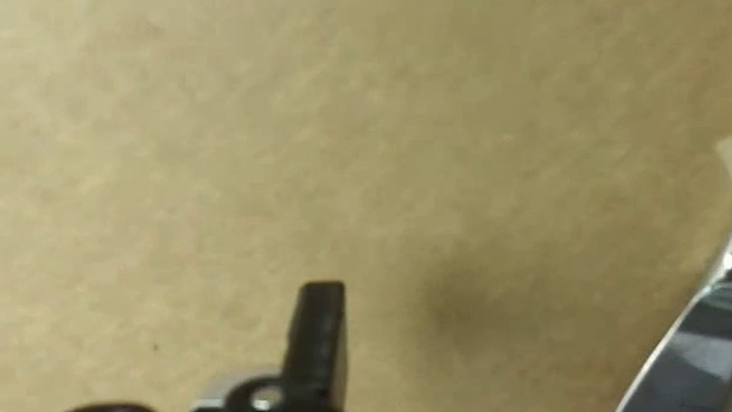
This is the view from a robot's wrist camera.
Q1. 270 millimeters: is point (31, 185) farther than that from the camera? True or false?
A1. false

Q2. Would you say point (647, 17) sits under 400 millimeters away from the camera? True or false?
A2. true

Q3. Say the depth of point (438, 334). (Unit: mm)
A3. about 177 millimeters

